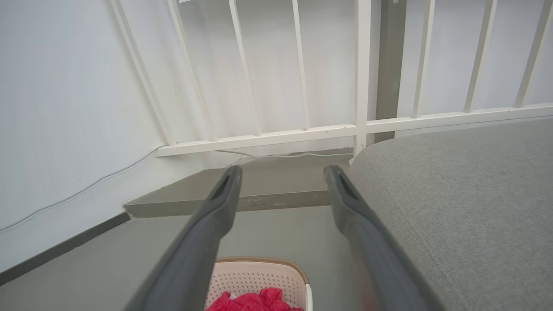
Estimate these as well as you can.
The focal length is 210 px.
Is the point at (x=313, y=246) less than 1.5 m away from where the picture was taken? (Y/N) Y.
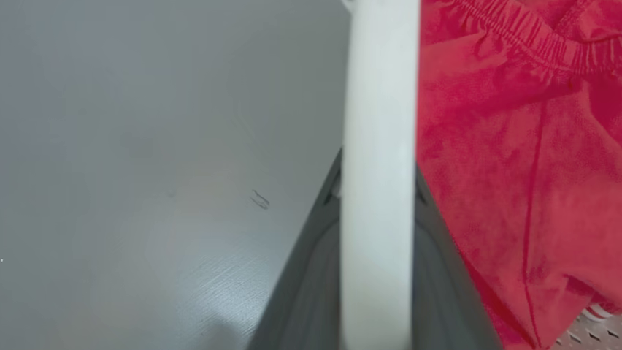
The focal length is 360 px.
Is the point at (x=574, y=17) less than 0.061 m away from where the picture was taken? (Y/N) N.
